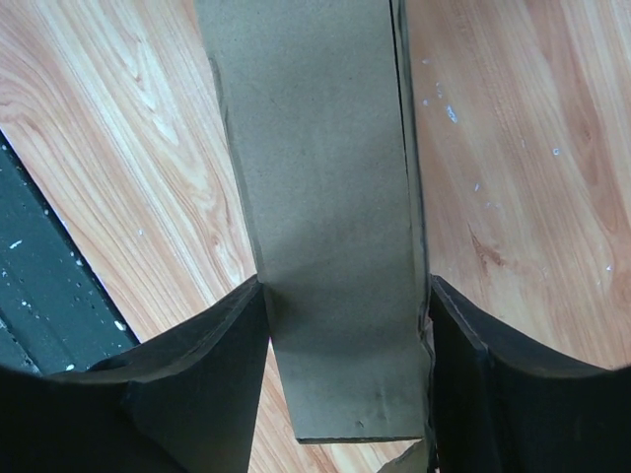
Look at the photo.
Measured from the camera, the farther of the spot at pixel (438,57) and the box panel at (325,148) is the spot at pixel (438,57).
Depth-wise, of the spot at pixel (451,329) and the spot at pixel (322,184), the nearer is the spot at pixel (451,329).
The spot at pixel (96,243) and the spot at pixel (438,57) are 20.3 centimetres apart.
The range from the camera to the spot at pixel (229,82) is 11.2 centimetres.
